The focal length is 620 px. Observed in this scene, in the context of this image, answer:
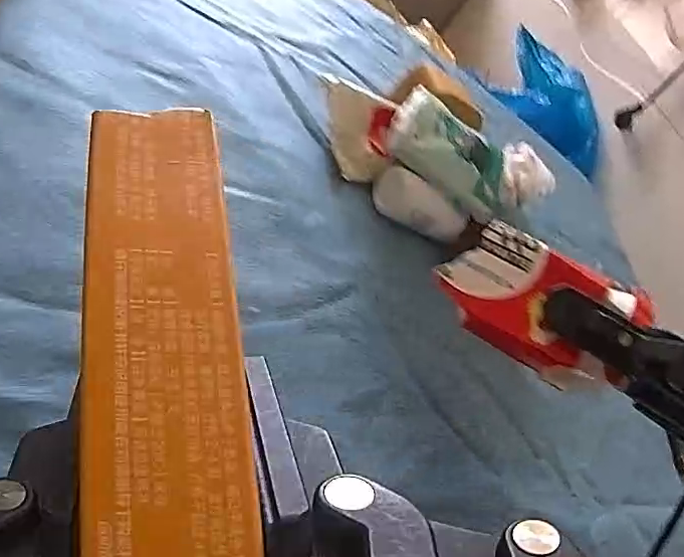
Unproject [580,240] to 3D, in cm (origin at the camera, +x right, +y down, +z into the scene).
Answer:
(25.5, -3.3, 62.1)

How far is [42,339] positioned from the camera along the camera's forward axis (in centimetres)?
17.2

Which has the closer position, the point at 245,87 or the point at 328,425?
the point at 328,425

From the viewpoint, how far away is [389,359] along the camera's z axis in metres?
0.288

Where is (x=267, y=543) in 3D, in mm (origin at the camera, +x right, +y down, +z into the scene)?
(-9, 37, 81)

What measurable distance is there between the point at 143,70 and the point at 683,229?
79.8cm

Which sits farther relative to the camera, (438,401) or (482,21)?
(482,21)

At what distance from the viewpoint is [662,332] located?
0.217m

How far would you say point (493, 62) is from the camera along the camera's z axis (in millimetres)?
1401

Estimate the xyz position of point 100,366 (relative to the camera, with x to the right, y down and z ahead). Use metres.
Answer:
(-0.035, 0.014, 0.086)

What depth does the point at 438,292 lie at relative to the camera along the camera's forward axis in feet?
1.164

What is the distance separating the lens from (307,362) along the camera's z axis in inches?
9.81

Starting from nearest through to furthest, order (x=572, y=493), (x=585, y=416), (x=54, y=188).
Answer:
(x=54, y=188) → (x=572, y=493) → (x=585, y=416)

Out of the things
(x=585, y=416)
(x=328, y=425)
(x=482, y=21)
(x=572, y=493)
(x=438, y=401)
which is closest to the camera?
(x=328, y=425)

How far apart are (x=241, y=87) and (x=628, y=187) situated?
78.6cm

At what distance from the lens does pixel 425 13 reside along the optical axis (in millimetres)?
1624

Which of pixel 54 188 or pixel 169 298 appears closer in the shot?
pixel 169 298

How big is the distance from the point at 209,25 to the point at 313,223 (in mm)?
163

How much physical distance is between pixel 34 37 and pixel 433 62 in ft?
1.640

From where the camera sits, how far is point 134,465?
0.079m

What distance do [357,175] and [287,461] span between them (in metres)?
0.284

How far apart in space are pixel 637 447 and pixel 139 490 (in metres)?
0.462

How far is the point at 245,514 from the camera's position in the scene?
0.262ft
